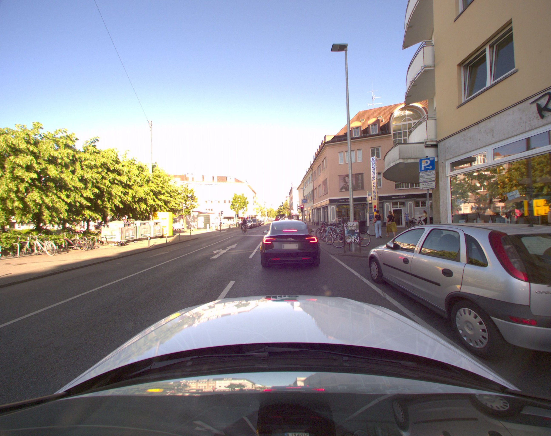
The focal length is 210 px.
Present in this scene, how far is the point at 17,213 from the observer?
10716 mm

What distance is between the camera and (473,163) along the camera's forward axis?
823 cm

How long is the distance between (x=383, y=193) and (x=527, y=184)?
659 inches

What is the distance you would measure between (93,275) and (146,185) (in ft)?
45.4

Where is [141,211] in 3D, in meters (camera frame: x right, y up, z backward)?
(-12.30, 0.51, -18.38)

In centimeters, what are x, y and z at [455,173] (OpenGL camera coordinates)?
(665, 160, -777)

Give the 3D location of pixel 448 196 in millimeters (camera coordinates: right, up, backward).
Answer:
(6698, 800, -8180)

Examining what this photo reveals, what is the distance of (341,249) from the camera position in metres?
9.31

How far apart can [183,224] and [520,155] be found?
37.9 m

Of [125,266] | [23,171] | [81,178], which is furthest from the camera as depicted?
[81,178]

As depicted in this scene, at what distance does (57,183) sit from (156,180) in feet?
27.1

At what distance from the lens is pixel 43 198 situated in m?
10.1

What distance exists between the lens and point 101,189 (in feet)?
45.4

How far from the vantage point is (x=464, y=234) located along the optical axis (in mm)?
2559

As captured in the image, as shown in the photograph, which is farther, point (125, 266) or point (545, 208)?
point (125, 266)

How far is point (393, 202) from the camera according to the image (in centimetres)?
2487

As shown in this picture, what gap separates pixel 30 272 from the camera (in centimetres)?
692

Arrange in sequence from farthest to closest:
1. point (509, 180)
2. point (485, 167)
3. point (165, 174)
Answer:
point (165, 174), point (509, 180), point (485, 167)

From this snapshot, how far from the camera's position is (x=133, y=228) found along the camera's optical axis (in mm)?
15319

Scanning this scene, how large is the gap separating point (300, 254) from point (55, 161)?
15.1 metres

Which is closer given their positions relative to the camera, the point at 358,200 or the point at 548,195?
the point at 548,195

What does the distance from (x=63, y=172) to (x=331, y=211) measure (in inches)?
970
